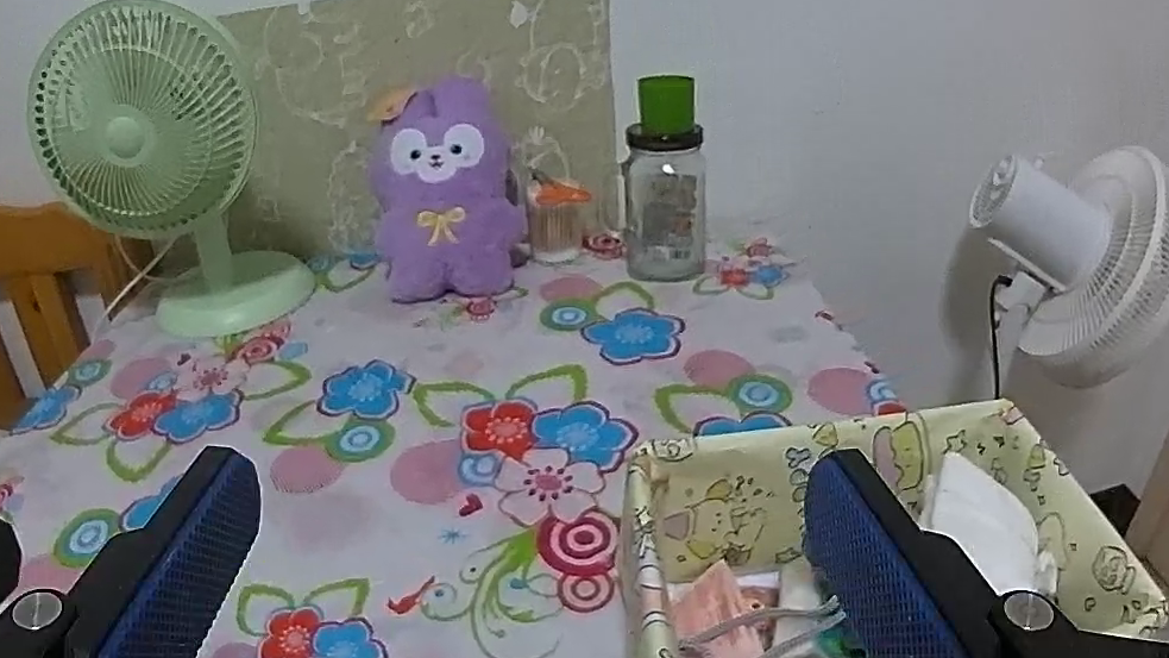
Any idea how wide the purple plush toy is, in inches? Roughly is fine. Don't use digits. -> five inches
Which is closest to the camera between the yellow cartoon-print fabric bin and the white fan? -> the yellow cartoon-print fabric bin
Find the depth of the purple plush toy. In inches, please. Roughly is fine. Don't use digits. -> twenty-seven inches
